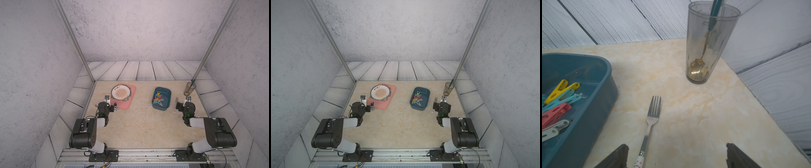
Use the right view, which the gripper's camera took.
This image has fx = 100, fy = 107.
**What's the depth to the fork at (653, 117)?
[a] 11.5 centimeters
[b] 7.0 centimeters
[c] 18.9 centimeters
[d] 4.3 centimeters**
c

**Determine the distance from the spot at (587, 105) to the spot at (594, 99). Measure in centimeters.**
1.4 centimeters

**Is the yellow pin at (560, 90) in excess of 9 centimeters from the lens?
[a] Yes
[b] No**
a

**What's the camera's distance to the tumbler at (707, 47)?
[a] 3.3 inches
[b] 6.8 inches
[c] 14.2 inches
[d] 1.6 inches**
b

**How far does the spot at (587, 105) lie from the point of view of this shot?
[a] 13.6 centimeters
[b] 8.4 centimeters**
a

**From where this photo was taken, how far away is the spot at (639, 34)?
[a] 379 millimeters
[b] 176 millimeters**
a

